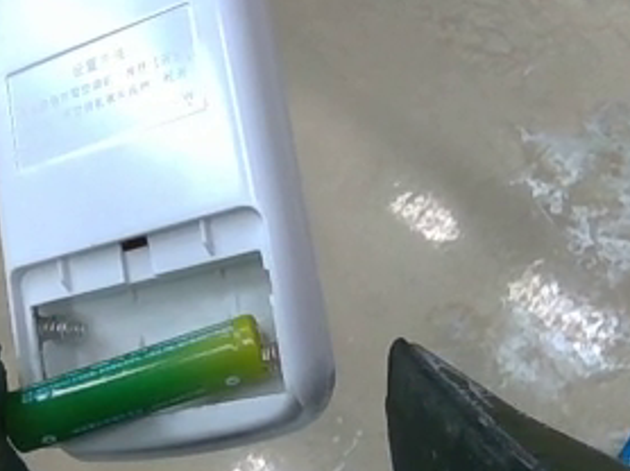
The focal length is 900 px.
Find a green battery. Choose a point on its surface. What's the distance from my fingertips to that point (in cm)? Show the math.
Where the fingertips would meet: pixel (197, 363), depth ~ 14.9 cm
Green battery: pixel (225, 356), depth ~ 13.2 cm
Forward = object depth - fingertip depth = 13.2 - 14.9 = -1.7 cm
Right of the fingertips ~ 0.4 cm
Down from the fingertips ~ -0.3 cm
Total distance = sqrt(forward**2 + right**2 + down**2) = sqrt((-1.7)**2 + 0.4**2 + (-0.3)**2) = 1.8 cm
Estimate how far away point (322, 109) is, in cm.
42.5
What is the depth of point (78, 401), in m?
0.139
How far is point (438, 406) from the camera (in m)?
0.117
